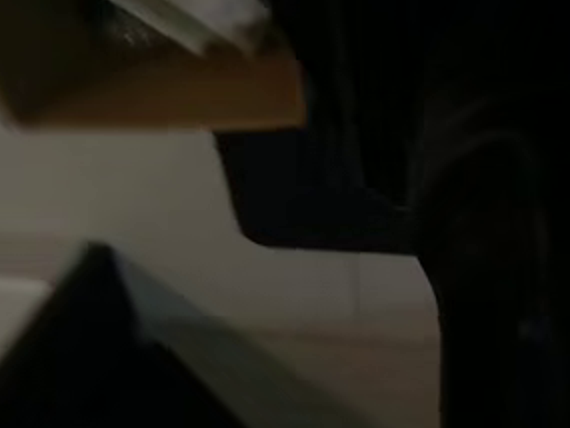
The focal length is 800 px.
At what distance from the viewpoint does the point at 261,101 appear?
57.8 cm

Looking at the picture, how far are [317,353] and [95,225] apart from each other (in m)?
0.264

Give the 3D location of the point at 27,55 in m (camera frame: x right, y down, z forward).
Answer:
(-0.180, -0.111, 0.614)

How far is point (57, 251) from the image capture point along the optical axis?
855 millimetres

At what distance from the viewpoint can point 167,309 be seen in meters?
0.877

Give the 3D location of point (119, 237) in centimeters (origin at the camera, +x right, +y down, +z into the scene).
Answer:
(-16.4, 2.6, 84.0)

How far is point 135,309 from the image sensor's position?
0.890 meters

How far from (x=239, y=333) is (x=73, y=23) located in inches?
14.38

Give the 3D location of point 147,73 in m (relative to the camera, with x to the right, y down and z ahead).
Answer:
(-0.101, -0.106, 0.642)

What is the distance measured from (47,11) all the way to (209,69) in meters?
0.122

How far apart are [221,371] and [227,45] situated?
0.414m

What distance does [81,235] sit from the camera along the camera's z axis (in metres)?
0.852

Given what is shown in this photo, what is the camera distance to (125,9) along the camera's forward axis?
65.0 cm

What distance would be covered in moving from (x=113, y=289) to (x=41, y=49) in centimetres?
30.7

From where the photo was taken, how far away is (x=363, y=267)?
0.776 metres

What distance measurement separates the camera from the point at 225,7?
1.822ft

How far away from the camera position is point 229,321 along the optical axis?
86.3 centimetres

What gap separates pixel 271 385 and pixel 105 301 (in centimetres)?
20.5
